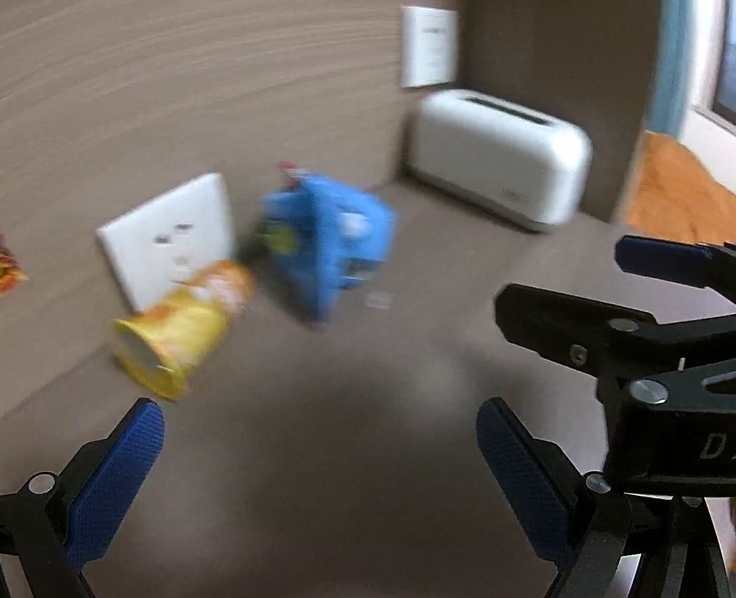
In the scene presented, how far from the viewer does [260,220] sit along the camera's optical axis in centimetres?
29.3

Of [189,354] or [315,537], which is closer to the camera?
[315,537]

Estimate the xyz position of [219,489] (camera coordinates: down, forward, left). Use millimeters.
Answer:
(100, 172, 74)

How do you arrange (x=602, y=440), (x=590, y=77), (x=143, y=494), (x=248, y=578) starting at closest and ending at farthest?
(x=248, y=578) < (x=143, y=494) < (x=602, y=440) < (x=590, y=77)

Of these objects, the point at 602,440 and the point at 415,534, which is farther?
the point at 602,440

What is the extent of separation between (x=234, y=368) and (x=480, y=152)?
28.6 centimetres

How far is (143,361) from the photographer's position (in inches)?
7.53

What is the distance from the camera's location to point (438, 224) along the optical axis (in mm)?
351

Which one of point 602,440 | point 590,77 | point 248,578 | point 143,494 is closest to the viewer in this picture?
point 248,578

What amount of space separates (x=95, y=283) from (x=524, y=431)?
0.24 m

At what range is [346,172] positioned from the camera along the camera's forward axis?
34.5 centimetres

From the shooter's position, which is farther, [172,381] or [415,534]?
[172,381]

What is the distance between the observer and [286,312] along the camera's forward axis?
265 millimetres

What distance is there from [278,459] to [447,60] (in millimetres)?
415

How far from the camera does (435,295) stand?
284 millimetres

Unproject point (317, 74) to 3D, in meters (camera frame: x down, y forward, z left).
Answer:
(-0.172, 0.259, 0.033)

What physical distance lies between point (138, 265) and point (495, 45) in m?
0.42

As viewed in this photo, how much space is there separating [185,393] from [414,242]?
219 millimetres

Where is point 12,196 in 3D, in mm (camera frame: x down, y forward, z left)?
(-55, 132, 183)

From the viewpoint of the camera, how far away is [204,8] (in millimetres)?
164

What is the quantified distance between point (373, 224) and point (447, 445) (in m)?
0.14

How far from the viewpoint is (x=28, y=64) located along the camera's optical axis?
4.11 inches

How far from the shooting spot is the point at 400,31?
298 mm
